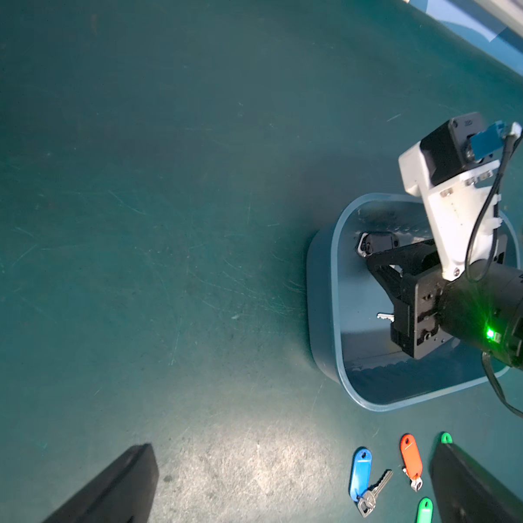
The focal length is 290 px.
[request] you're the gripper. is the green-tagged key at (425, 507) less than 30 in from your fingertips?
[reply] Yes
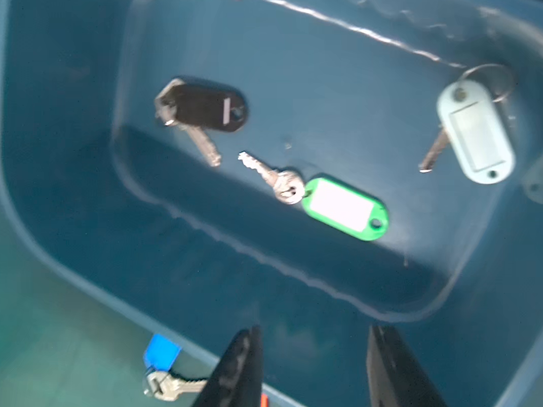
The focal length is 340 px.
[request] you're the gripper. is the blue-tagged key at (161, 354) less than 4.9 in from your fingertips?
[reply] No
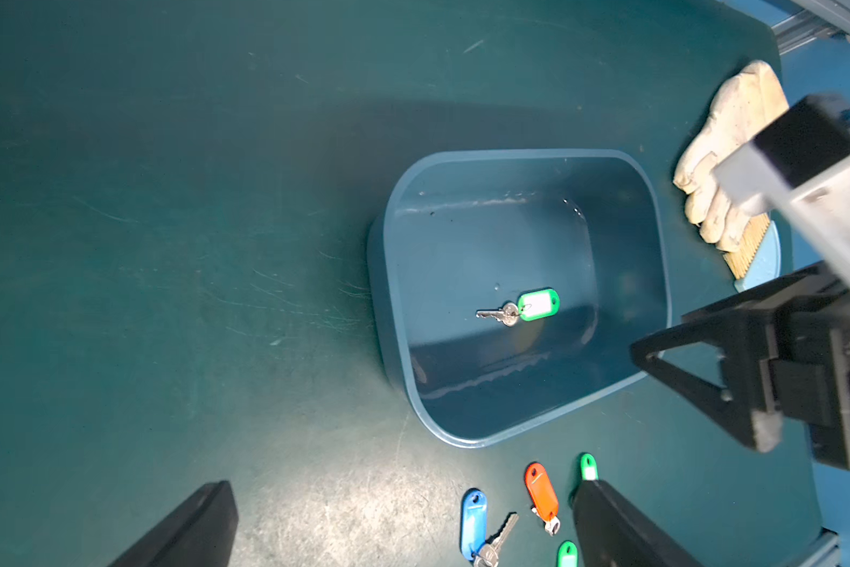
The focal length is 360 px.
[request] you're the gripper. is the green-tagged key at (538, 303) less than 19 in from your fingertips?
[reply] Yes
